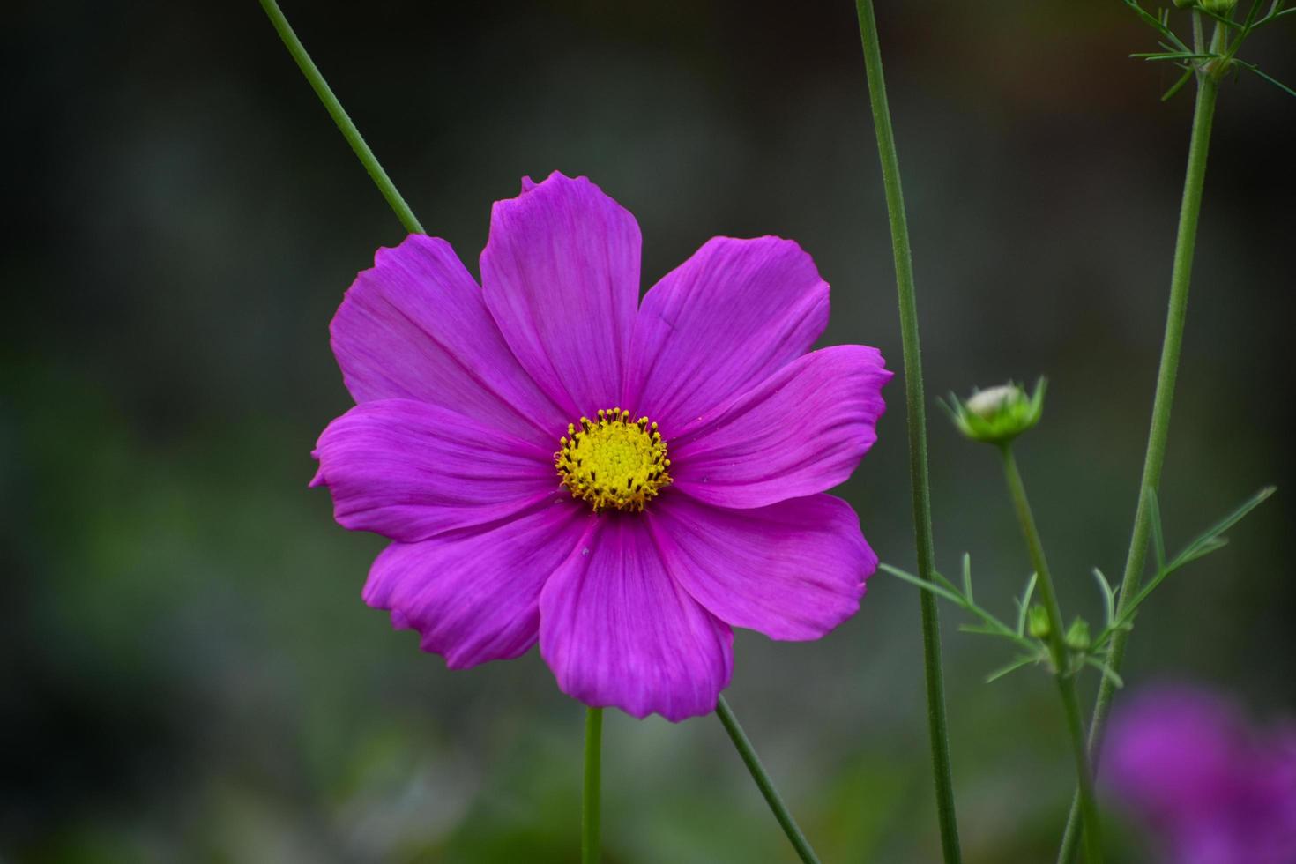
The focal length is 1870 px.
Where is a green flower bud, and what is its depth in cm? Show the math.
Location: (997, 412)
Edges: (954, 420), (1044, 405)
Size in the image = sqrt((1044 - 954)^2 + (420 - 405)^2) = 91 px
Real size ≈ 1.1 cm
Depth = focal length * real size / size in the image = 1870 * 1.1 / 91 = 22.6 cm
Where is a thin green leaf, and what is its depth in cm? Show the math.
Location: (1199, 548)
Edges: (1117, 621), (1273, 486)
Size in the image = sqrt((1273 - 1117)^2 + (621 - 486)^2) = 206 px
Real size ≈ 2.6 cm
Depth = focal length * real size / size in the image = 1870 * 2.6 / 206 = 23.6 cm
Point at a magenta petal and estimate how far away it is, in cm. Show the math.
Location: (564, 286)
Edges: (551, 175), (582, 413)
Size in the image = sqrt((582 - 551)^2 + (413 - 175)^2) = 240 px
Real size ≈ 3.5 cm
Depth = focal length * real size / size in the image = 1870 * 3.5 / 240 = 27.3 cm
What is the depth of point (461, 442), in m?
0.269
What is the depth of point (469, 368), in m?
0.272
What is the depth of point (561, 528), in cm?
27.4
